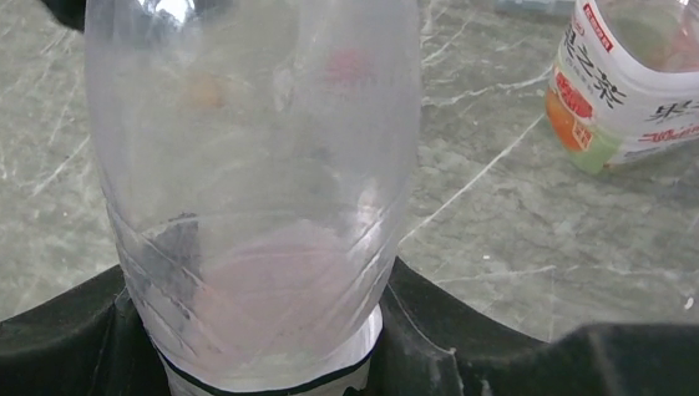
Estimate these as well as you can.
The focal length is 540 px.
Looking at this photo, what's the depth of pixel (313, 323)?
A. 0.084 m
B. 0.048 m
A. 0.084 m
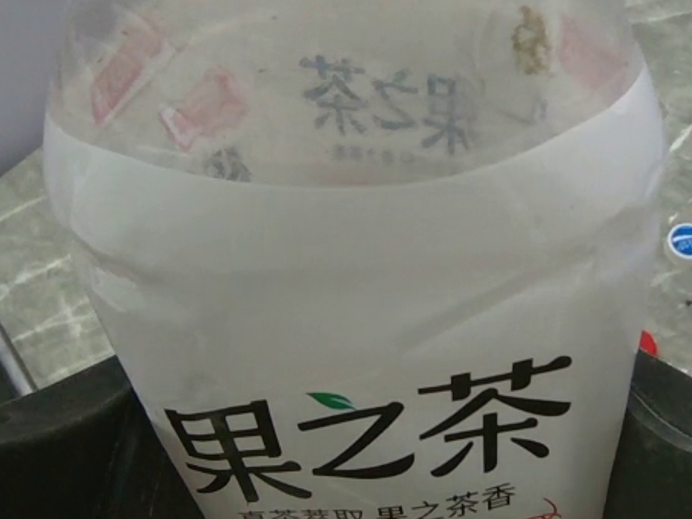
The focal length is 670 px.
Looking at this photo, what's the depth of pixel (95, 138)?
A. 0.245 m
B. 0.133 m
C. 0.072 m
C. 0.072 m
